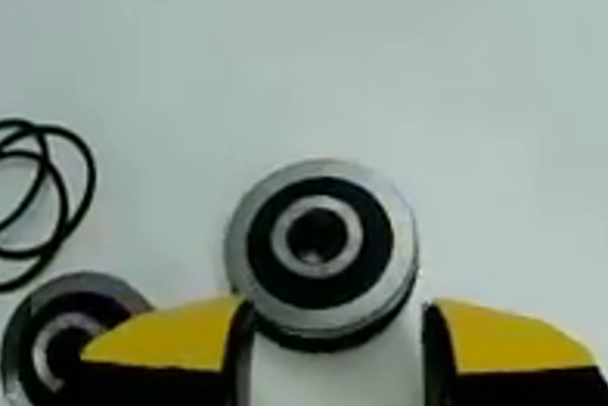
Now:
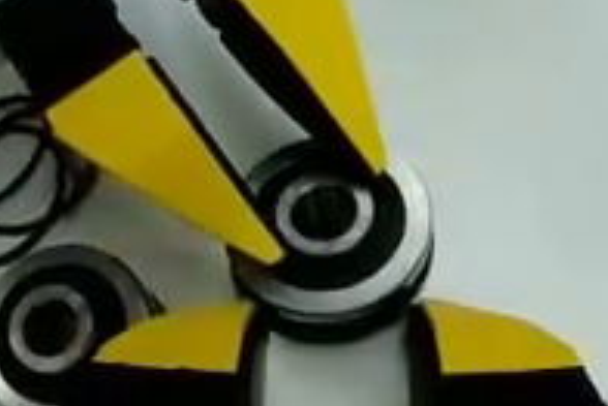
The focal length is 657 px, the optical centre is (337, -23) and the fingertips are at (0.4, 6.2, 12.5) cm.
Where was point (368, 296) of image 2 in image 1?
[359, 313]
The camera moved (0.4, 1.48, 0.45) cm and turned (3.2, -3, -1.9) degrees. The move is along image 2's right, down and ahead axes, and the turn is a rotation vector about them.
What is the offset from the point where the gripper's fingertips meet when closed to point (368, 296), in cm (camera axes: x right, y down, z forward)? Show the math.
Match in image 1: (359, 313)
Lens distortion: too large to triangulate
Depth: about 11.2 cm
Right of the camera: about 0.6 cm
Down from the camera: about 5.9 cm
From the fingertips = (right, down, depth) - fingertips = (0.6, 5.9, 11.2) - (0.4, 6.2, 12.5) = (0.2, -0.3, -1.3) cm
Is that point where the fingertips would close? yes
